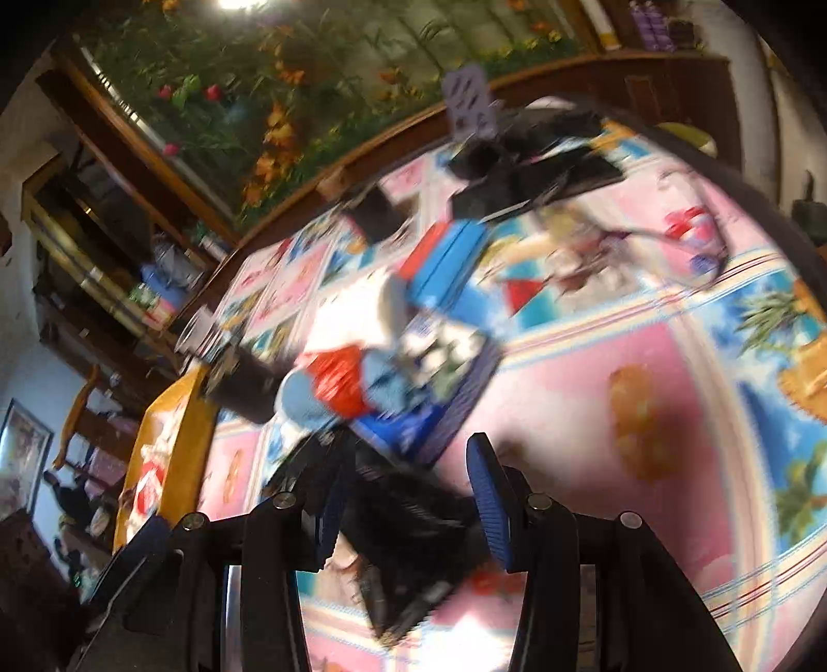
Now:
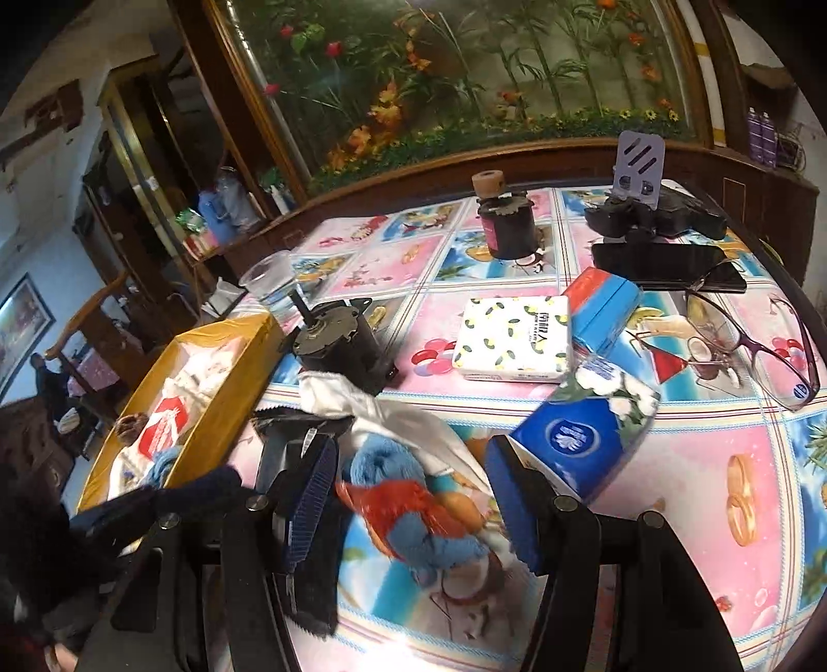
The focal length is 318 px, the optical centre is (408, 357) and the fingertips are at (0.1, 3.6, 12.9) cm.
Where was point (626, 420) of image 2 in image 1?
[439, 372]
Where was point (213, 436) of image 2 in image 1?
[182, 482]
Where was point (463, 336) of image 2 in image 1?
[320, 337]
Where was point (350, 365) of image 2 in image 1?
[245, 393]
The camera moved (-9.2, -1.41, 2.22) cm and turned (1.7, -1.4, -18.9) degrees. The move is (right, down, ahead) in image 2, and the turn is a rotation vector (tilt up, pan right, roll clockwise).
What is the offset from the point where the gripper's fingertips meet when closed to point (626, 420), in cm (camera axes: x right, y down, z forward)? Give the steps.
Same point in image 1: (439, 372)
Lens distortion: too large to triangulate
Depth ≈ 12.6 cm
Right of the camera ≈ 10.6 cm
Down from the camera ≈ 3.1 cm
From the fingertips = (right, down, depth) - fingertips = (10.6, 3.1, 12.6) - (0.1, 3.6, 12.9) = (10.5, -0.5, -0.3) cm
Would closing now pinch that exact spot? no
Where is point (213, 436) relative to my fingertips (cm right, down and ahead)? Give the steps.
Same point in image 1: (182, 482)
Lens distortion: too large to triangulate
Depth ≈ 23.3 cm
Right of the camera ≈ -16.9 cm
Down from the camera ≈ 6.8 cm
From the fingertips = (right, down, depth) - fingertips = (-16.9, 6.8, 23.3) - (0.1, 3.6, 12.9) = (-17.0, 3.2, 10.4) cm
Would closing now pinch that exact spot? no
